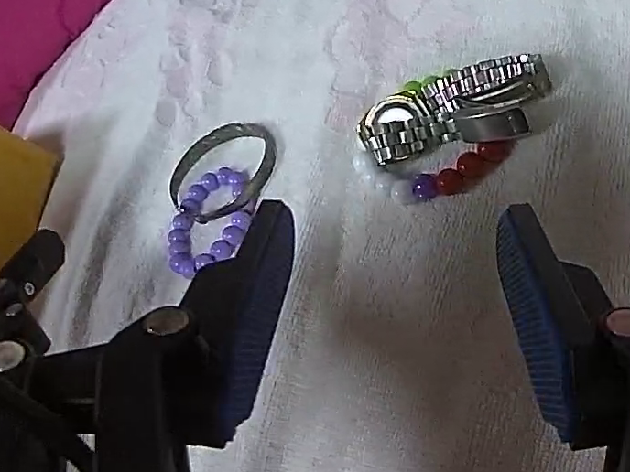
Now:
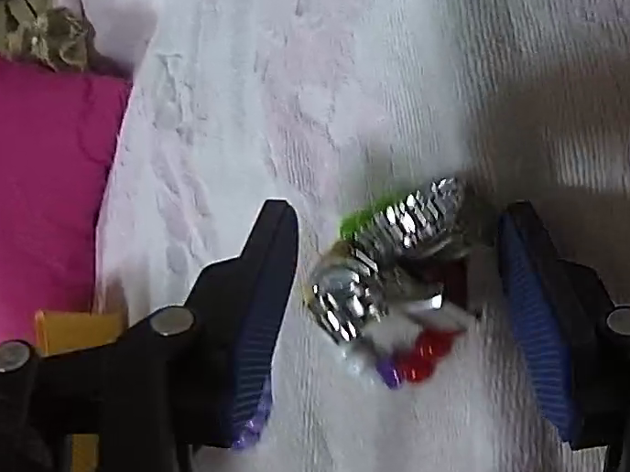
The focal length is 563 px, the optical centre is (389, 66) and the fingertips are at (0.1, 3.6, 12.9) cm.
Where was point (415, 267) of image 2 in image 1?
[472, 115]
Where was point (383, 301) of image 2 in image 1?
[431, 139]
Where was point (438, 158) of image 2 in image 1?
[510, 50]
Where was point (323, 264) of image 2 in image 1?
[380, 105]
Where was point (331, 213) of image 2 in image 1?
[390, 82]
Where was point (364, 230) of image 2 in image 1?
[425, 90]
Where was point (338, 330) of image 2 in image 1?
[381, 153]
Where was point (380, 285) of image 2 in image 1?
[431, 126]
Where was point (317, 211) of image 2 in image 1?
[375, 81]
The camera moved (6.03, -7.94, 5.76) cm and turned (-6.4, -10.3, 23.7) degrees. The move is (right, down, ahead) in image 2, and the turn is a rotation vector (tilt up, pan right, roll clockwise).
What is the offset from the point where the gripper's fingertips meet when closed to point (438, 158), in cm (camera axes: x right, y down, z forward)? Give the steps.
Same point in image 1: (510, 50)
Lens distortion: small
Corrected for the turn = (510, 50) rotated by (6.4, 10.3, -23.7) degrees = (589, -87)
Parallax in y = -87 − 158 = -245 px
Pixels from centre = -87 − 66 = -153 px
Depth = (focal length × move down − pixels from centre × move ahead) ÷ parallax = (563 × (-7.94) − (-153) × 5.76) ÷ (-245) = (-4470.22 − (-881.28)) ÷ (-245) = -3588.94 ÷ (-245) = 14.6 cm
Right of the camera = (x − centre x) × depth ÷ focal length = (438 − 389) × 14.6 ÷ 563 = 1.3 cm
Down from the camera = (y − centre y) × depth ÷ focal length = (158 − 66) × 14.6 ÷ 563 = 2.4 cm
Offset = (right, down, depth) − fingertips = (1.3, 2.4, 14.6) − (0.1, 3.6, 12.9) = (1.2, -1.2, 1.7) cm
Would closing now pinch that exact spot? no
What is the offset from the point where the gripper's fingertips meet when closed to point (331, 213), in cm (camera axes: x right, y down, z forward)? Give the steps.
Same point in image 1: (390, 82)
Lens distortion: small
Corrected for the turn = (390, 82) rotated by (6.4, 10.3, -23.7) degrees = (483, -2)
Parallax in y = -2 − 213 = -215 px
Pixels from centre = -2 − 66 = -68 px
Depth = (focal length × move down − pixels from centre × move ahead) ÷ parallax = (563 × (-7.94) − (-68) × 5.76) ÷ (-215) = (-4470.22 − (-391.68)) ÷ (-215) = -4078.54 ÷ (-215) = 19.0 cm
Right of the camera = (x − centre x) × depth ÷ focal length = (331 − 389) × 19.0 ÷ 563 = -2.0 cm
Down from the camera = (y − centre y) × depth ÷ focal length = (213 − 66) × 19.0 ÷ 563 = 5.0 cm
Offset = (right, down, depth) − fingertips = (-2.0, 5.0, 19.0) − (0.1, 3.6, 12.9) = (-2.1, 1.4, 6.1) cm
Would closing now pinch that exact spot? no
